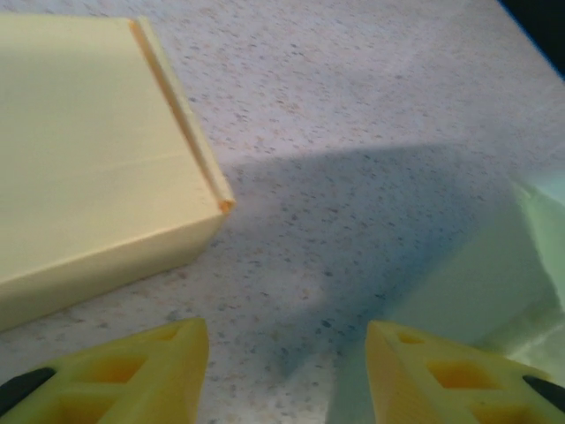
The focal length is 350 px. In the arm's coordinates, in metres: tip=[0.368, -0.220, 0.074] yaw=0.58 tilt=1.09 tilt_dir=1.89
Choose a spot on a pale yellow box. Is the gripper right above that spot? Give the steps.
Pale yellow box: pixel (116, 193)
Where the gripper would land: (222, 366)
Offset right in the picture ≈ -0.054 m
Offset up in the picture ≈ 0.044 m
Picture right, in the arm's axes = (cos(yaw), sin(yaw)) = (cos(0.58), sin(0.58)) = (0.836, 0.548)
Picture up, in the arm's axes = (-sin(yaw), cos(yaw)) = (-0.548, 0.836)
Move = offset right × picture right + offset up × picture up = -0.054 × (0.836, 0.548) + 0.044 × (-0.548, 0.836) = (-0.069, 0.007) m
Target = tip + move = (0.368, -0.220) + (-0.069, 0.007) = (0.299, -0.213) m
Length of the move = √((-0.069)² + 0.007²) = 0.069 m
Lined up (within 0.02 m)? 0.069 ≥ 0.02, so no
